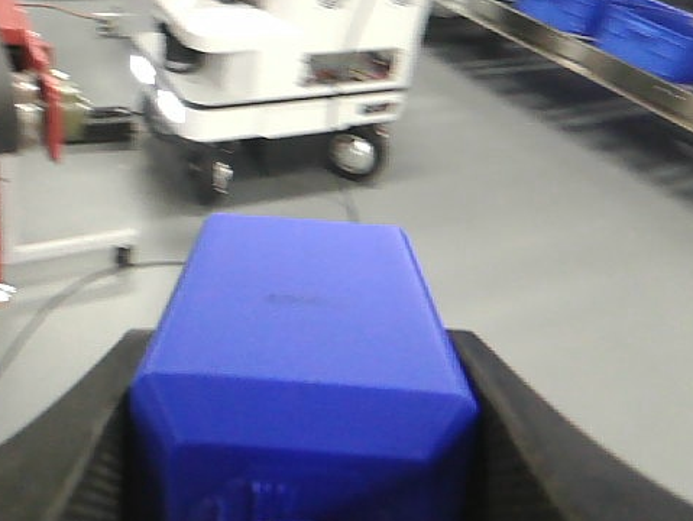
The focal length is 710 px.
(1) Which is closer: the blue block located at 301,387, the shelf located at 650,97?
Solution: The blue block.
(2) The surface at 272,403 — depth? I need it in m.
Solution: 0.09 metres.
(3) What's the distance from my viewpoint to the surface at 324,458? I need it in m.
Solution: 0.09 metres.
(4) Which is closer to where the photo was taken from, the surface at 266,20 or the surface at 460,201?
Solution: The surface at 266,20.
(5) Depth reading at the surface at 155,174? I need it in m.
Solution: 2.02 metres.
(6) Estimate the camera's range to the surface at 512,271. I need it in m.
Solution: 1.97 metres.
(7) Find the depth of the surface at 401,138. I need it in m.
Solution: 2.50 metres.
